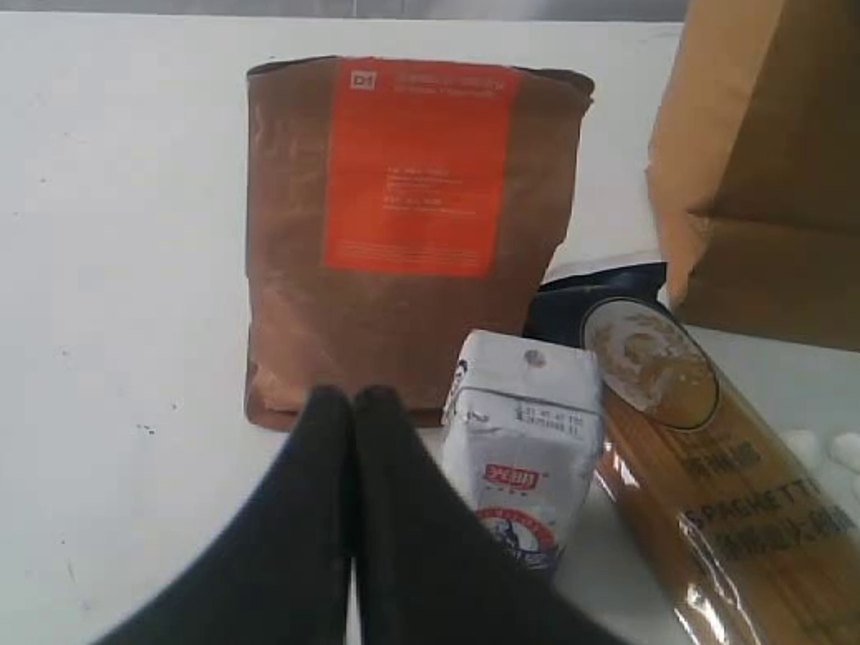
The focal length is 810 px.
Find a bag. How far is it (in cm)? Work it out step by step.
Location: (411, 183)
Opposite edges: (247, 242), (555, 245)
Span in pixels = √((555 - 247)² + (245 - 242)²) = 308 px
Physical span ≈ 11.9 cm
Depth = focal length × physical span / span in pixels = 810 × 11.9 / 308 = 31.3 cm
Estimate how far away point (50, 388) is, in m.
0.38
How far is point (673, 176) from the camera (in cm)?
42.2
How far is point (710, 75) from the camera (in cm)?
37.4
